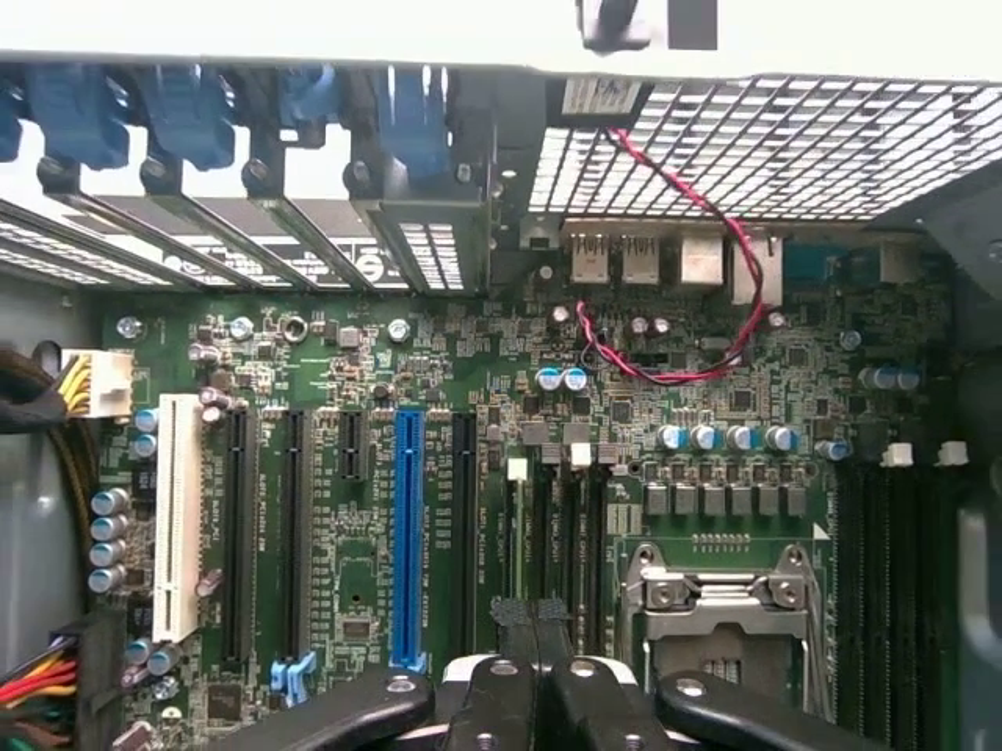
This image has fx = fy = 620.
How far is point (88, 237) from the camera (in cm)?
15.7
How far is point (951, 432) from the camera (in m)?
0.236
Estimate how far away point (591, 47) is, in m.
0.084
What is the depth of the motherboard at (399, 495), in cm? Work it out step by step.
Real span: about 27.2 cm
Opposite edges: (110, 506), (837, 480)
Span in the image = sqrt((837 - 110)^2 + (506 - 480)^2) = 727 px
Distance from the camera = focal length * real span / span in the image = 620 * 27.2 / 727 = 23.2 cm
